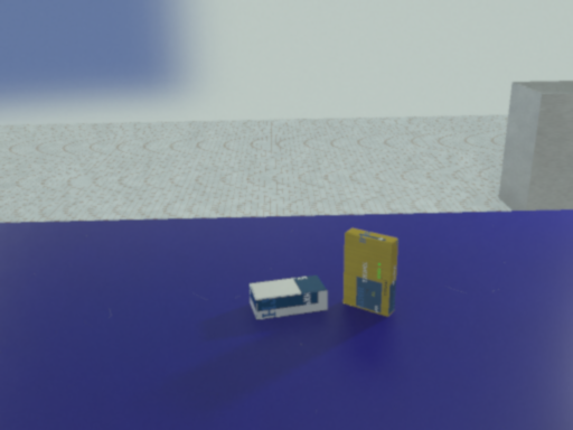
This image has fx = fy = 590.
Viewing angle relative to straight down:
69 deg
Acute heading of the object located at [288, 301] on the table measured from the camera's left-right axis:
14 deg
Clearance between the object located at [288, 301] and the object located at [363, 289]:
1.5 centimetres
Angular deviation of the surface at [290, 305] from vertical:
0 deg
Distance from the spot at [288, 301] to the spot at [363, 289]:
5.9 centimetres
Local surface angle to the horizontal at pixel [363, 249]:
90 deg
